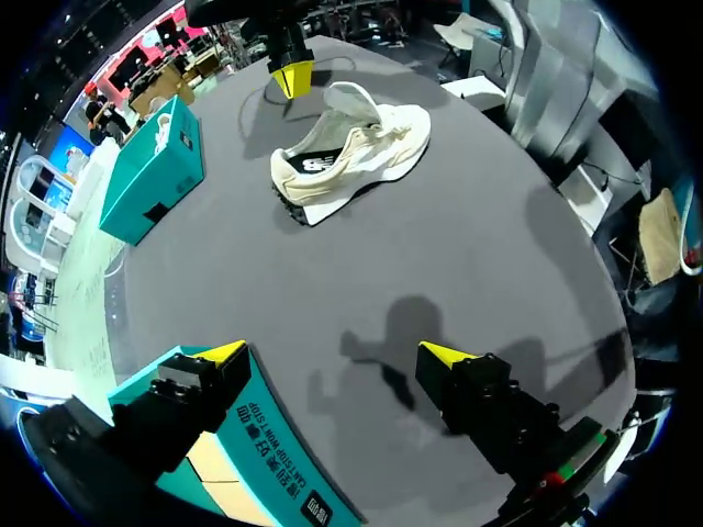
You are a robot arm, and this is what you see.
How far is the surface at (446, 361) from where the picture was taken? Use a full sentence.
From the lens, the surface at (446, 361) is about 7.9 cm away.
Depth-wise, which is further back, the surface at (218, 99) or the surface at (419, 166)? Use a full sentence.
Checking the surface at (218, 99) against the surface at (419, 166), the farther from the camera turns out to be the surface at (218, 99).
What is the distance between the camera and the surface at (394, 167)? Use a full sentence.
Judging by eye, the surface at (394, 167) is 33.0 cm from the camera.
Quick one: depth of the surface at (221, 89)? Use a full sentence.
The range from the camera to the surface at (221, 89) is 63.0 cm.
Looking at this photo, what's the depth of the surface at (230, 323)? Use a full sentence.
The surface at (230, 323) appears at a camera distance of 33.5 cm.
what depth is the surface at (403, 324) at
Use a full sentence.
Looking through the camera, the surface at (403, 324) is about 28.9 cm away.
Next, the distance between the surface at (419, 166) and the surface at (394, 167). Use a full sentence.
The distance from the surface at (419, 166) to the surface at (394, 167) is 5.5 cm.
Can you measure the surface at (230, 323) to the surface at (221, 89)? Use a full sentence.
The direct distance between the surface at (230, 323) and the surface at (221, 89) works out to 88.8 cm.
